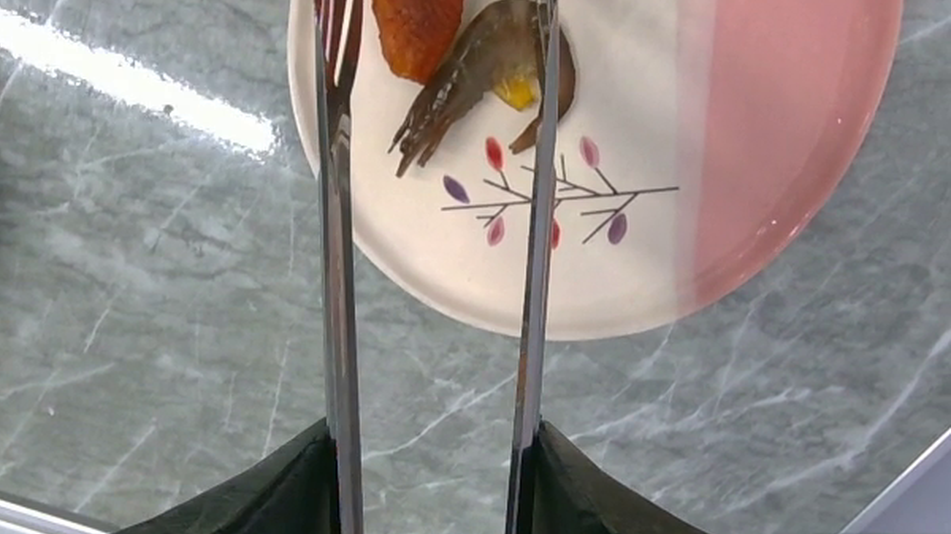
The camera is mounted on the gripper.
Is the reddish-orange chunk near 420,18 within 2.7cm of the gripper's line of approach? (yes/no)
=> no
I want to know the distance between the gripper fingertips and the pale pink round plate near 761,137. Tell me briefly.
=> The distance separating the pale pink round plate near 761,137 from the fingertips is 17.6cm.
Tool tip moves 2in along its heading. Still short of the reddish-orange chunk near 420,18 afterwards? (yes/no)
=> yes
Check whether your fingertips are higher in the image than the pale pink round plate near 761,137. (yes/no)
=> No.
